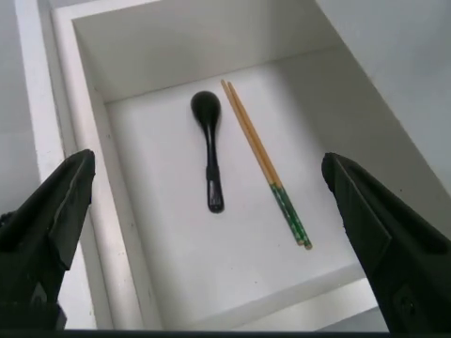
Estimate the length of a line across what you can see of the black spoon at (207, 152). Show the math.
True size ≈ 15.3 cm
Edges: (205, 91), (209, 210)
Apparent size = √((209 - 205)² + (210 - 91)²) = 119 px
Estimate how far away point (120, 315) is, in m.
0.192
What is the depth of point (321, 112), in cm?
41.0
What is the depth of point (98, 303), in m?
0.178
